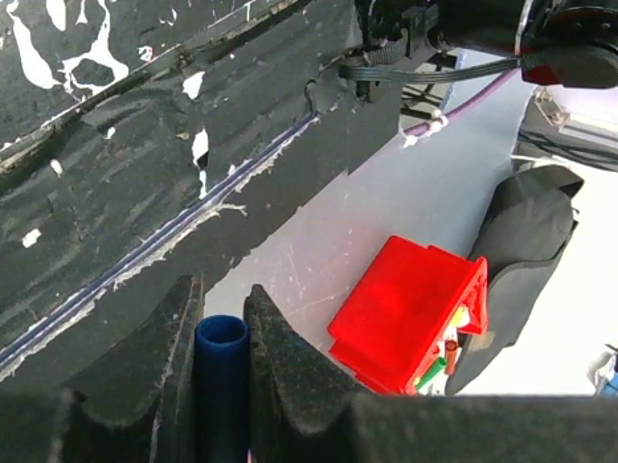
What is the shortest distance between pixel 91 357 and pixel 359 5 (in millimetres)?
235

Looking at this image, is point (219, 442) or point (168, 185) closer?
point (219, 442)

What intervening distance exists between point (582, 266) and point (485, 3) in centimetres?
275.5

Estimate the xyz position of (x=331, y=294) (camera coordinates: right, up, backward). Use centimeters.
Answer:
(1.6, -4.8, -44.8)

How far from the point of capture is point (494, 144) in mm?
634

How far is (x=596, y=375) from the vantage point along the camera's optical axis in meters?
2.510

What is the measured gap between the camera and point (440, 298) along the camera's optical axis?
1.495ft

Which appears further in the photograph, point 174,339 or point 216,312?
point 216,312

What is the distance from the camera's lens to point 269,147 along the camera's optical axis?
307 mm

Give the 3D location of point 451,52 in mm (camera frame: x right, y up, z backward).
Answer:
(106, 136, -446)

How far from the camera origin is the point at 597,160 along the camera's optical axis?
2.242 ft

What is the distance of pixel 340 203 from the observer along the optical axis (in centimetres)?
40.0

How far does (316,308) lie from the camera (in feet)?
1.434

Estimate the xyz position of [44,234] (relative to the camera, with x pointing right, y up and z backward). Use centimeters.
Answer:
(-10.3, -0.1, -21.1)

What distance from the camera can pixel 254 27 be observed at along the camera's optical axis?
0.263 metres

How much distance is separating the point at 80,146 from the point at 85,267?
5.4cm

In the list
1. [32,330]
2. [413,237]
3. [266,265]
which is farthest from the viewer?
[413,237]

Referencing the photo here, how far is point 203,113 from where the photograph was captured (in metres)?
0.257

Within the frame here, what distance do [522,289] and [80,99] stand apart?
2.005 feet

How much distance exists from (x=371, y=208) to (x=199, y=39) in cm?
23.5

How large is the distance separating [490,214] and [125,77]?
0.564 meters

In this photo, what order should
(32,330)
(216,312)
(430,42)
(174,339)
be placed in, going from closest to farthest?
(174,339), (32,330), (216,312), (430,42)

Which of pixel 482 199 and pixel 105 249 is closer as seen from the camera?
pixel 105 249
